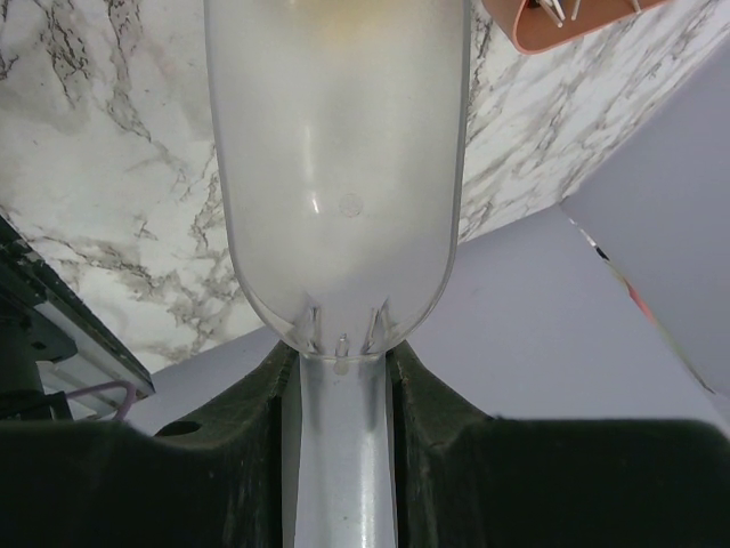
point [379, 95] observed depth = 100 millimeters
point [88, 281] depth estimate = 318 millimeters
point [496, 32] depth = 301 millimeters
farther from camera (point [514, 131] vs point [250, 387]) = point [514, 131]
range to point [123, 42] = 187 millimeters
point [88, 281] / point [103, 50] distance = 188 millimeters
